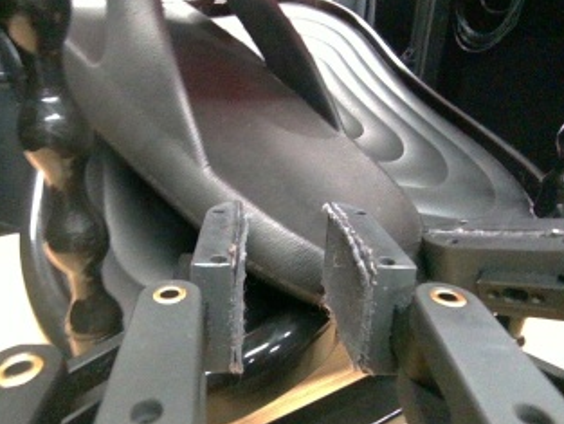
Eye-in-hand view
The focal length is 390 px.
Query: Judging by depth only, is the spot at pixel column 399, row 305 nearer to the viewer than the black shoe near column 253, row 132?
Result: yep
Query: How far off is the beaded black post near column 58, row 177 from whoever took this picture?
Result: 0.084 m
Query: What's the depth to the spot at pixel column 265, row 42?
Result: 0.195 m
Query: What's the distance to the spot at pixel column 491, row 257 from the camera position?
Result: 0.106 m
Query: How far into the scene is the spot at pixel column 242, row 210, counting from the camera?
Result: 0.101 m
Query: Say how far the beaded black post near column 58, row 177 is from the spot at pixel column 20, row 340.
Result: 0.246 m
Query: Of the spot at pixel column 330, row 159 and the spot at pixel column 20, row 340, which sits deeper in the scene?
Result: the spot at pixel column 20, row 340
